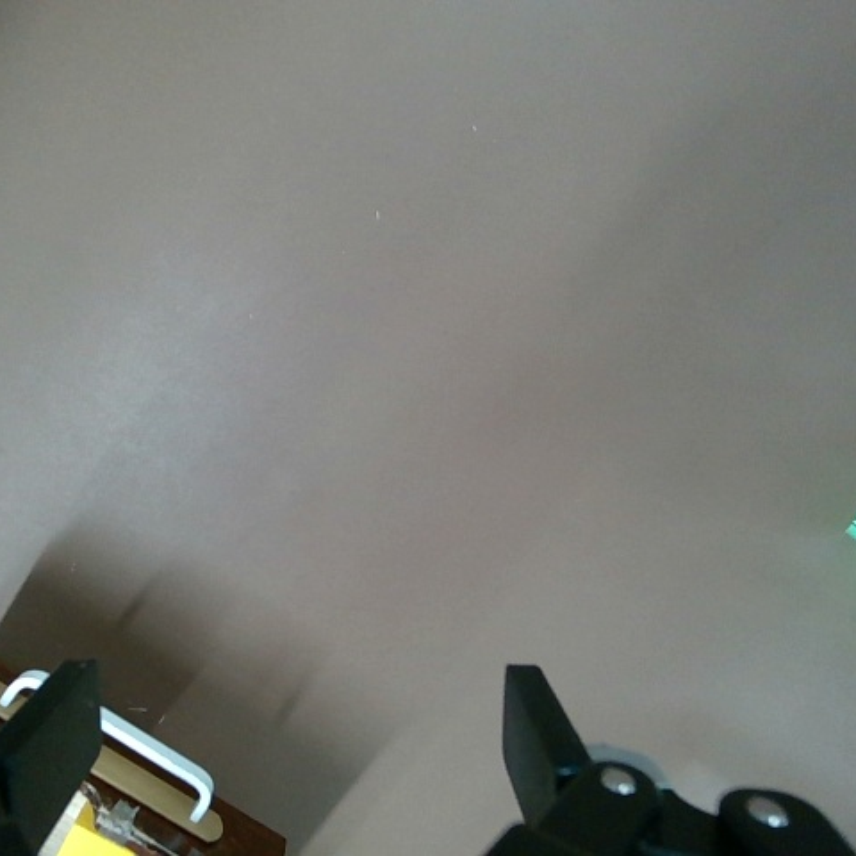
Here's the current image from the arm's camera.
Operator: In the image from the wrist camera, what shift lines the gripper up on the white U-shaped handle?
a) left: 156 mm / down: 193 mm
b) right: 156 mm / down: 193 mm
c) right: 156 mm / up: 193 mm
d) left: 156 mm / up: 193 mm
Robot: a
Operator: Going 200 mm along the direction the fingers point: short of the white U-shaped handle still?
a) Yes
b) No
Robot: a
